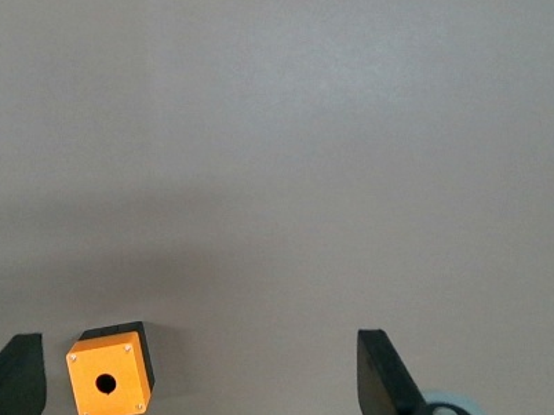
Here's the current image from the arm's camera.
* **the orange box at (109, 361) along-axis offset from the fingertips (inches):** 14.7
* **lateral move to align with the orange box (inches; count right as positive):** -4.7
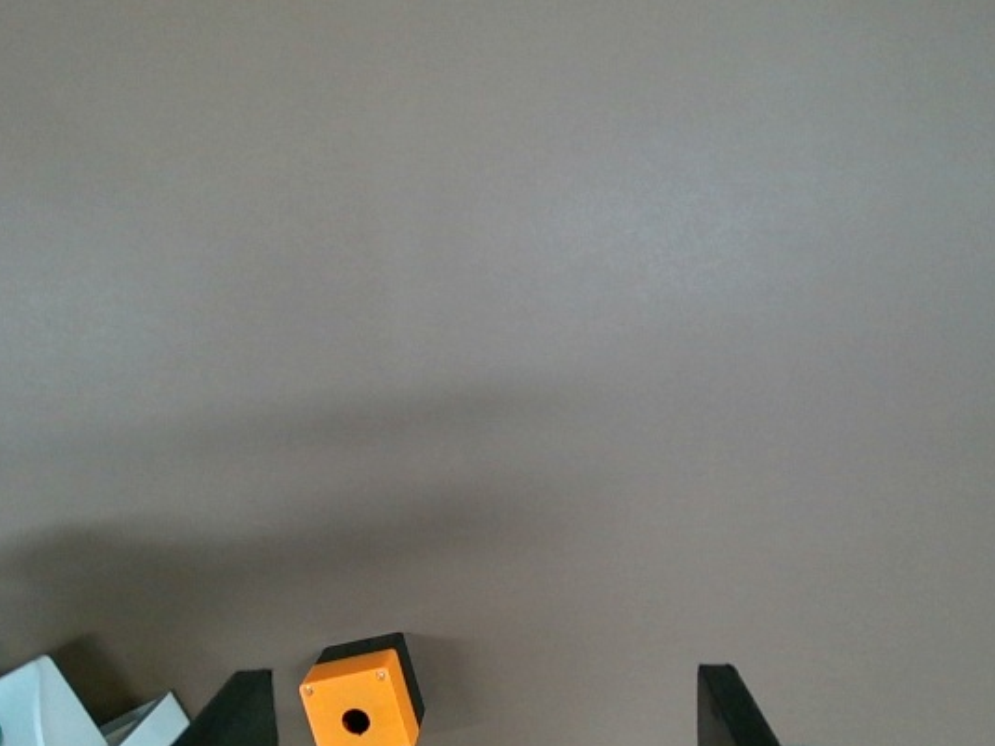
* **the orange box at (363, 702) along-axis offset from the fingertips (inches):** 14.5
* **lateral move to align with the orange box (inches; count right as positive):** -4.6
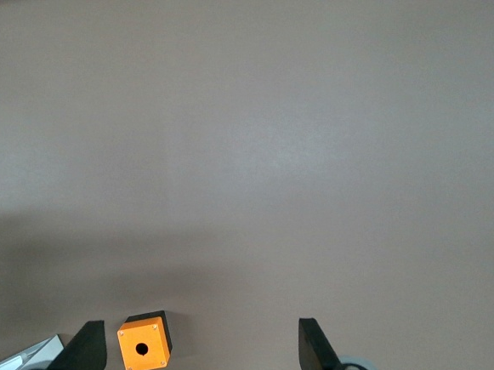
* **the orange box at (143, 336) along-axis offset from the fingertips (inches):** 14.7
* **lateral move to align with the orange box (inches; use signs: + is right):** -4.9
